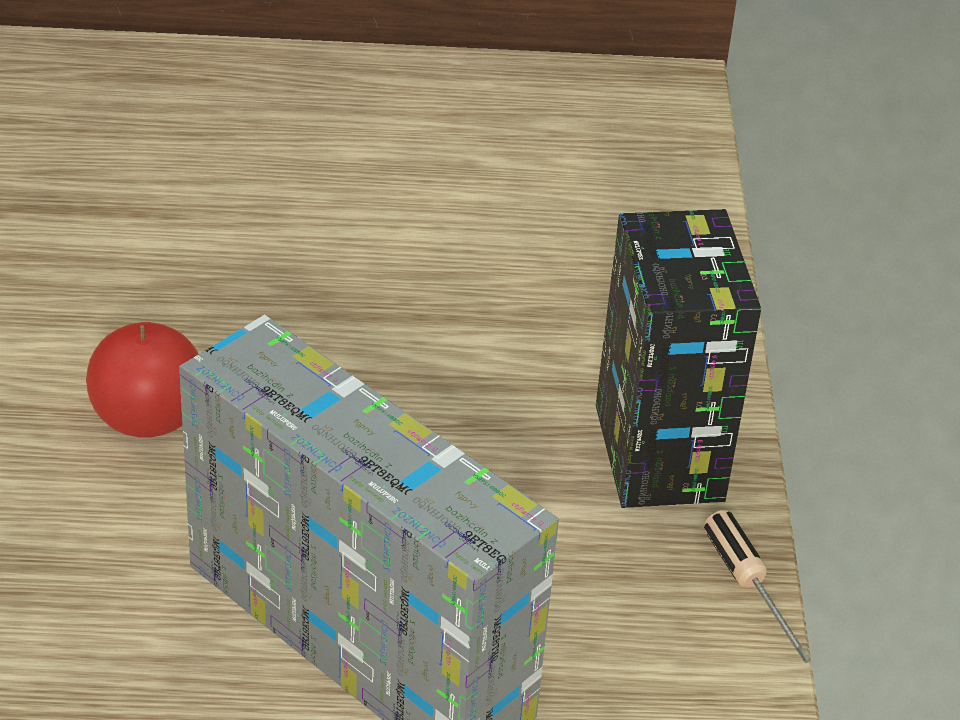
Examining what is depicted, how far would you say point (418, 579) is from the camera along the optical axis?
1.068 m

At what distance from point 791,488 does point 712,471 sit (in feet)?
4.001

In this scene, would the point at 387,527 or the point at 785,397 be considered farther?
the point at 785,397

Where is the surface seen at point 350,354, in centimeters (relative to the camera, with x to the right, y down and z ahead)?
(-8.5, -0.4, 139.1)

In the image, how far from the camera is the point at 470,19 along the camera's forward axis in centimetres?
171.2

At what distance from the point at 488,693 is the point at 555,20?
75.4 cm

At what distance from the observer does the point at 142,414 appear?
128.3 cm

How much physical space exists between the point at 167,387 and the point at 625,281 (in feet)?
0.933

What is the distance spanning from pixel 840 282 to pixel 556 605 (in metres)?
1.615

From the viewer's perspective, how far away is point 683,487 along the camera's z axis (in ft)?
4.242

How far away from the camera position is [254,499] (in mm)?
1149

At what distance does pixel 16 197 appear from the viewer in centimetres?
149.7

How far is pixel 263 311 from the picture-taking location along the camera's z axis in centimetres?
141.9

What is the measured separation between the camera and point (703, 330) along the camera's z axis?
120.8cm

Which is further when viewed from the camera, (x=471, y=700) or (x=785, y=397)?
(x=785, y=397)

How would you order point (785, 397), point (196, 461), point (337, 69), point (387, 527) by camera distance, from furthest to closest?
point (785, 397) → point (337, 69) → point (196, 461) → point (387, 527)

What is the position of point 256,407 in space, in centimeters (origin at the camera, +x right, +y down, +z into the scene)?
(-11.8, 2.5, 111.6)

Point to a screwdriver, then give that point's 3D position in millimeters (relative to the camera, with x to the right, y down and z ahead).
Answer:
[743,562], at (155, 119, 1246)
